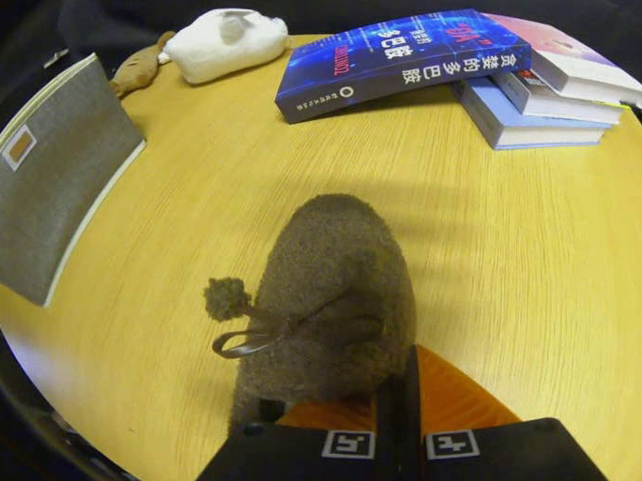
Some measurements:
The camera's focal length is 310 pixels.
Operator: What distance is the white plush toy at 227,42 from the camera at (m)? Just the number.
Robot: 0.33
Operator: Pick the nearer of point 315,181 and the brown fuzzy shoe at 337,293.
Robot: brown fuzzy shoe at 337,293
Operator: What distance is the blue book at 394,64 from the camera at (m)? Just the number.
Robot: 0.24
